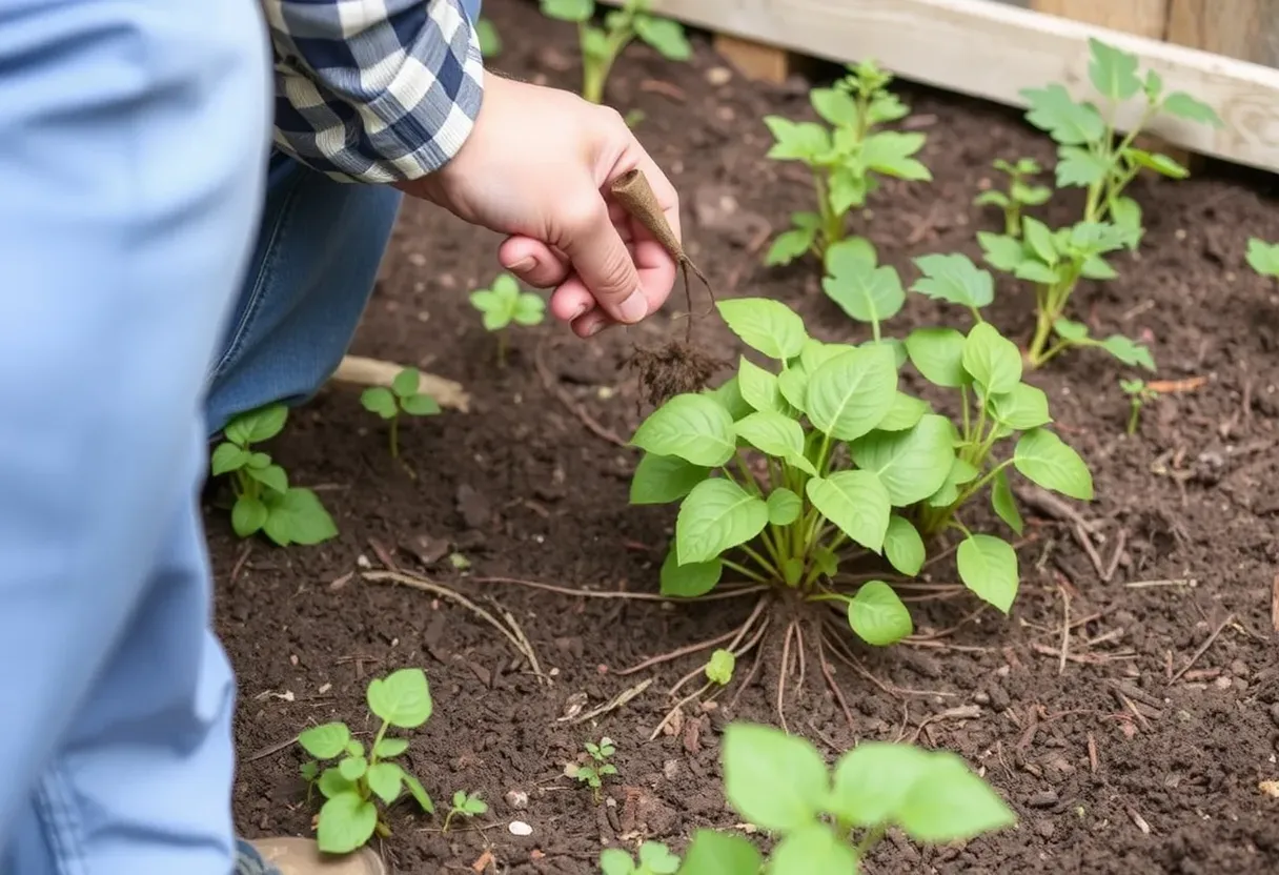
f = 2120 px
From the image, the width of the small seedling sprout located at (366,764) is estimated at 2.9 inches.
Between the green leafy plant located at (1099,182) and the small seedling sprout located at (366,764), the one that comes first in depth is the small seedling sprout.
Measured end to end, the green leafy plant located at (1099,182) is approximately 8.0 inches.
